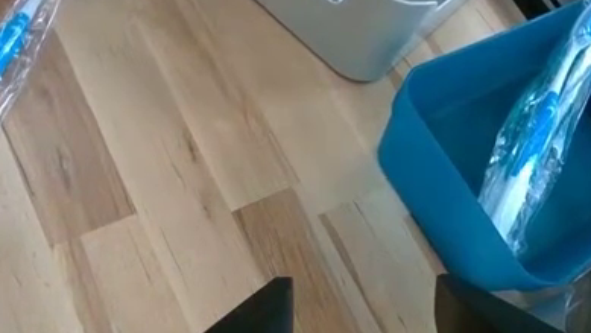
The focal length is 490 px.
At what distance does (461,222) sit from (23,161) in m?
0.223

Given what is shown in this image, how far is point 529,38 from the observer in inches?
11.63

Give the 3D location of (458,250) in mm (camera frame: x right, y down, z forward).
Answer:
(88, 45, 257)

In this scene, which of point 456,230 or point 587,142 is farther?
point 587,142

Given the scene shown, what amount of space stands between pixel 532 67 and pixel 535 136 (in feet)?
0.293

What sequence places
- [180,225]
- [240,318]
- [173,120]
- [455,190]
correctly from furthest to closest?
1. [173,120]
2. [180,225]
3. [455,190]
4. [240,318]

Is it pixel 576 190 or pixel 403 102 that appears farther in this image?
pixel 576 190

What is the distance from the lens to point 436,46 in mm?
349

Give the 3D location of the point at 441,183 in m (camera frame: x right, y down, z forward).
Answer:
(0.073, 0.008, 0.242)

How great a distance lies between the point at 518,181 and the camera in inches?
10.46

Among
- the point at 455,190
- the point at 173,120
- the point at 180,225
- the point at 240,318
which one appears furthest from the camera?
the point at 173,120

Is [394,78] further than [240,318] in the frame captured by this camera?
Yes

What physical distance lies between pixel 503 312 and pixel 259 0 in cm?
28.6

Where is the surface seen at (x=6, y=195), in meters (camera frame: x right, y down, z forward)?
(-0.141, 0.015, 0.248)

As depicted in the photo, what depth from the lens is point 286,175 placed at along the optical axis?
11.09 inches

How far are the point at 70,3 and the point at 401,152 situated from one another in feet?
0.695

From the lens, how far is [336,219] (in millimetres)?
276

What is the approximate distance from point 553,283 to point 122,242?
8.12 inches

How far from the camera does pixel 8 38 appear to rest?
0.278m

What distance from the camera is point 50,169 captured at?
25.8cm

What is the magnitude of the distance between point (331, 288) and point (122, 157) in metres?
0.131

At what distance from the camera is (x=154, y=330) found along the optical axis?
0.232 meters

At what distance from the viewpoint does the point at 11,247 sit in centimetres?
23.7
